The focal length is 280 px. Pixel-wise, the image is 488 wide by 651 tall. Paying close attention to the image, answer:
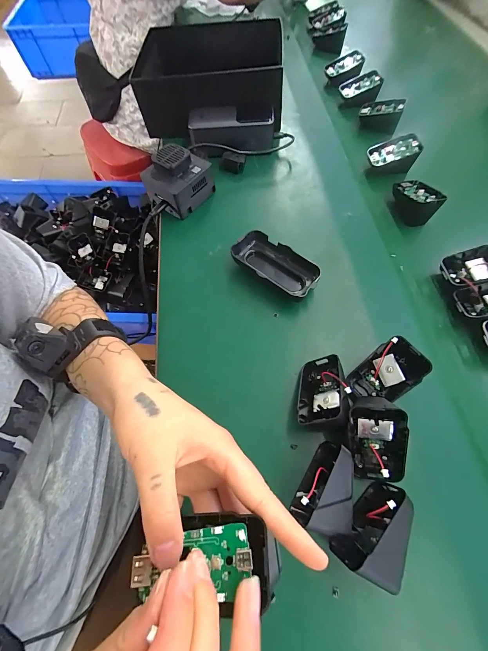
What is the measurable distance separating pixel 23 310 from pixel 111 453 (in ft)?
0.58

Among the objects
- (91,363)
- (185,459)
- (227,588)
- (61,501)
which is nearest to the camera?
(227,588)

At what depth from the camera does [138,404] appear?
182 millimetres

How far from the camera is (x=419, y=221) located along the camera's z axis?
1.274 feet

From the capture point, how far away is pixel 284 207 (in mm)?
415

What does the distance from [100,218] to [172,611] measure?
2.114ft

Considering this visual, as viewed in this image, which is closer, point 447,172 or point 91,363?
point 91,363

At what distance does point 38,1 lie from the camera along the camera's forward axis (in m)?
1.11

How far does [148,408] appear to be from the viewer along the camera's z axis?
0.591 ft

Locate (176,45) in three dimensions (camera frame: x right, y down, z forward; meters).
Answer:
(-0.122, -0.505, 0.505)

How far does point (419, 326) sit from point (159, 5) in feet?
2.90

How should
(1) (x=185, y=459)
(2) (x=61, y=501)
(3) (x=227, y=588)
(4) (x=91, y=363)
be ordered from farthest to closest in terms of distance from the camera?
(2) (x=61, y=501)
(4) (x=91, y=363)
(1) (x=185, y=459)
(3) (x=227, y=588)

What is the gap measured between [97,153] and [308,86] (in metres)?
0.68

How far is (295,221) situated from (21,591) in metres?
0.49

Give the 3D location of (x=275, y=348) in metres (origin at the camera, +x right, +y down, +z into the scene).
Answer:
(0.036, 0.026, 0.317)

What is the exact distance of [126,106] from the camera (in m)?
0.77

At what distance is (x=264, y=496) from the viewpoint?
16.5cm

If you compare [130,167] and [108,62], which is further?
[130,167]

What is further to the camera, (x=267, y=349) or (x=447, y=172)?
(x=447, y=172)

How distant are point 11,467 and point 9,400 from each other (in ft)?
0.16

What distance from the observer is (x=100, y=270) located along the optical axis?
569 millimetres

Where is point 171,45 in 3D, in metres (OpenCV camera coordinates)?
(-0.131, -0.506, 0.506)

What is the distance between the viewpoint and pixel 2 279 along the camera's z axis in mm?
222
